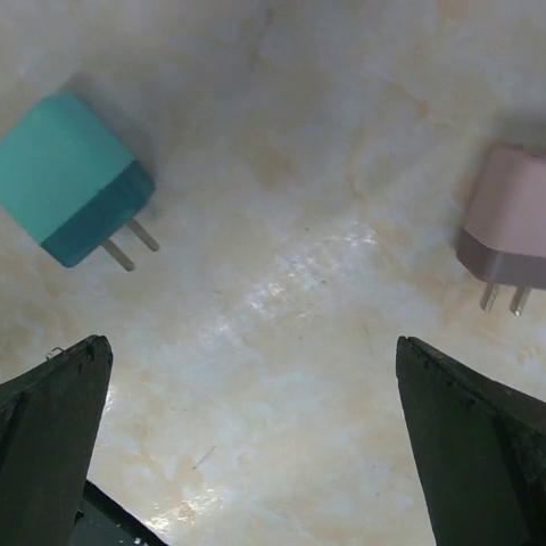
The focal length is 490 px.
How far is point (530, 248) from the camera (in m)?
0.171
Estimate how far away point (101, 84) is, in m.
0.170
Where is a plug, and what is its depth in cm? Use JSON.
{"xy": [544, 204], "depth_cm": 16.5}
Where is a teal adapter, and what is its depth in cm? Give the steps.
Pixel: (61, 173)
Edge pixels: (33, 237), (125, 148)
Span in pixels = √((125 − 33)² + (237 − 148)²) = 128 px
True span ≈ 4.3 cm
Distance from the camera = focal length × true span / span in pixels = 490 × 4.3 / 128 = 16.5 cm
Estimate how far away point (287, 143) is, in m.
0.180
